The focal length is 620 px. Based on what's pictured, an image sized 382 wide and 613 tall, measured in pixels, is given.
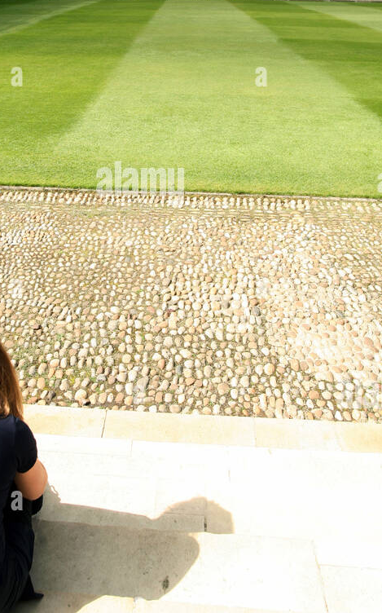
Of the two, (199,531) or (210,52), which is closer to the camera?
(199,531)

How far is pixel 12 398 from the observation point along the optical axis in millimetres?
3274

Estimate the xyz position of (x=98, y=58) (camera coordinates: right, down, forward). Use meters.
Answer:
(-3.13, -8.47, 20.29)

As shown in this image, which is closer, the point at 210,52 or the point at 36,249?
the point at 36,249

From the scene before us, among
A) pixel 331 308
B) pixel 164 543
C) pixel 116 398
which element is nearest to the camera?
pixel 164 543

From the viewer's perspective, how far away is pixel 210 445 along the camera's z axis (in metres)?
4.96

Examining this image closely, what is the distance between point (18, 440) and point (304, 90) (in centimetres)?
1523

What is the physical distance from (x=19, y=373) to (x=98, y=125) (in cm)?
819

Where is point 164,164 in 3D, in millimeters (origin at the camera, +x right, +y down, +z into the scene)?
(-463, -2475, 10643)

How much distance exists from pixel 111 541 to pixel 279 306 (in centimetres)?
391

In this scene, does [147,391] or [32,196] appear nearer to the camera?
[147,391]

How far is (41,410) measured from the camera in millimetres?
5272

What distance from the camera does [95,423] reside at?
16.9 ft

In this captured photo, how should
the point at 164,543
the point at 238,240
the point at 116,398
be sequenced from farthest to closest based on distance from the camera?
the point at 238,240, the point at 116,398, the point at 164,543

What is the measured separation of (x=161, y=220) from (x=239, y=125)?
5.20 m

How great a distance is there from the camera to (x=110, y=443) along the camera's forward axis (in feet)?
16.0

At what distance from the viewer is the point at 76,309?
22.3 feet

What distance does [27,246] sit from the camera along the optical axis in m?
8.03

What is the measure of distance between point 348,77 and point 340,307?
1348 cm

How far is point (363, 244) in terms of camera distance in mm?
8541

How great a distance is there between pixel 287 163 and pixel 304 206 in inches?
71.9

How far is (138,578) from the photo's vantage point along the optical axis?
11.6 feet

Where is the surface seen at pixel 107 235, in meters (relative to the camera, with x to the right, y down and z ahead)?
(-1.13, -0.96, 8.39)
